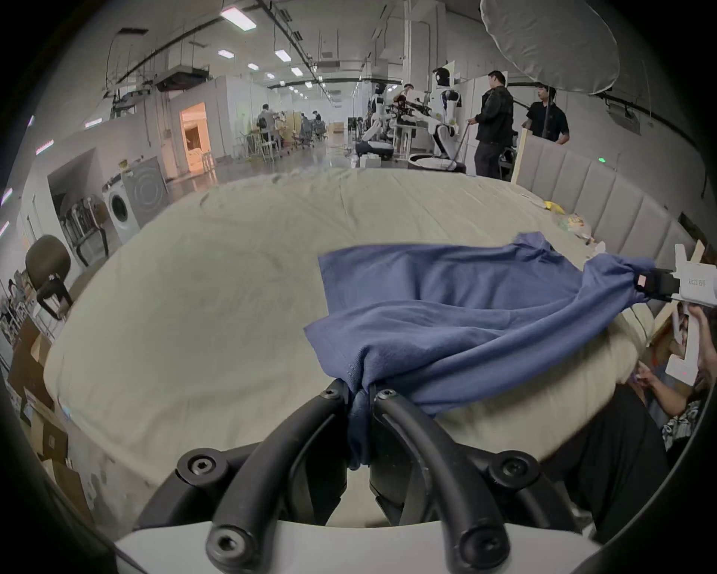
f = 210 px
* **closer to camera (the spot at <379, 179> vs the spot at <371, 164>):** the spot at <379, 179>
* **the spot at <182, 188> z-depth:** 3.3 m
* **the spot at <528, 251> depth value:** 0.4 m
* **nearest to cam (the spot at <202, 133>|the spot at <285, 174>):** the spot at <285, 174>
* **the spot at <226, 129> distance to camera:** 4.4 m
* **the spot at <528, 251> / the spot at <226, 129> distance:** 7.5 m
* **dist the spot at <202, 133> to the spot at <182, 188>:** 2.8 m
